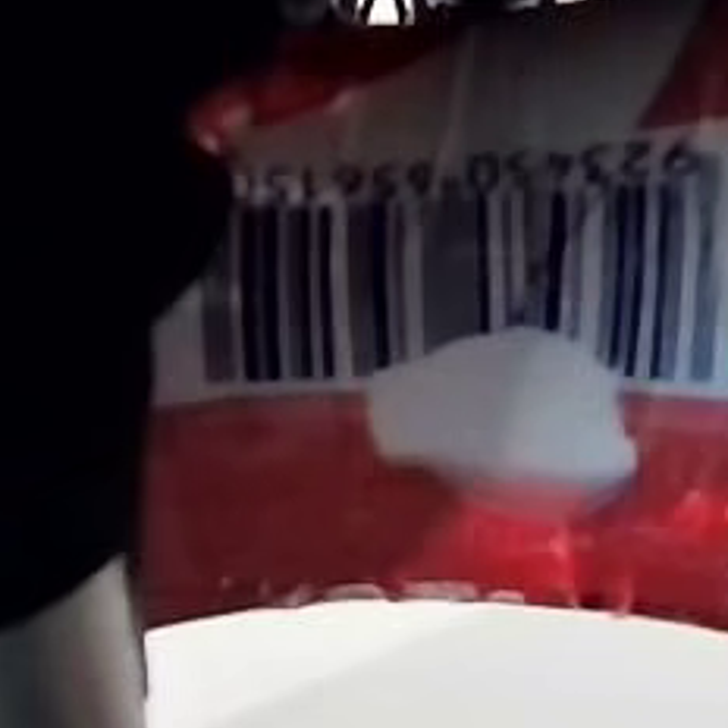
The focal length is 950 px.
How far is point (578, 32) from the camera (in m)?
0.078
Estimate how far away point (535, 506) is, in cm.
8.4
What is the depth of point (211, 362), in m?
0.080
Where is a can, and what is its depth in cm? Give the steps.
Position in the image: (556, 321)
Opposite edges: (533, 600), (542, 10)
Size in pixels = √((542 − 533)² + (600 − 10)²) = 590 px
Actual size ≈ 5.2 cm
Depth = focal length × actual size / size in pixels = 950 × 5.2 / 590 = 8.4 cm
